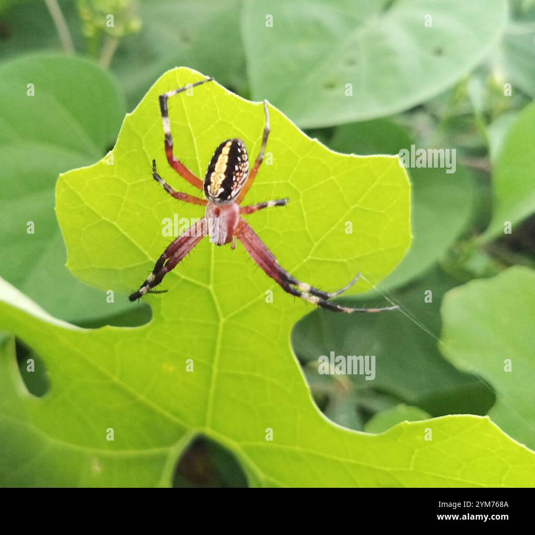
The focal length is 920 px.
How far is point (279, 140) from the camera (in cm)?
12.1
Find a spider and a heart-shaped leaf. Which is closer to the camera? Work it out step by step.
Spider: at (229, 213), depth ≈ 13.1 cm
Heart-shaped leaf: at (27, 170), depth ≈ 16.0 cm
Comparison: 13.1 < 16.0
Closer to the camera: spider
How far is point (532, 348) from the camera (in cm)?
14.3
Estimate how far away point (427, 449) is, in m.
0.136
